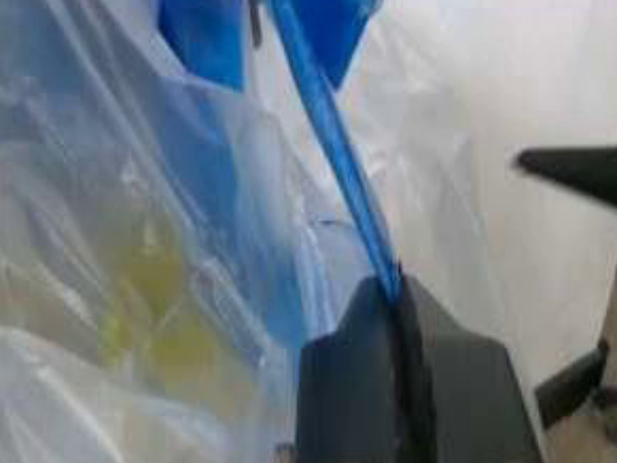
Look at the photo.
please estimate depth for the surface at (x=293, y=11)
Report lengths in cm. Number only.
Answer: 14.3
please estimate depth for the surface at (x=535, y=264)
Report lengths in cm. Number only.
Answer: 59.9
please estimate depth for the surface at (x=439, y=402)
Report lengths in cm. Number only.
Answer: 10.3
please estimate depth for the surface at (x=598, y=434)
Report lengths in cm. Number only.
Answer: 72.8
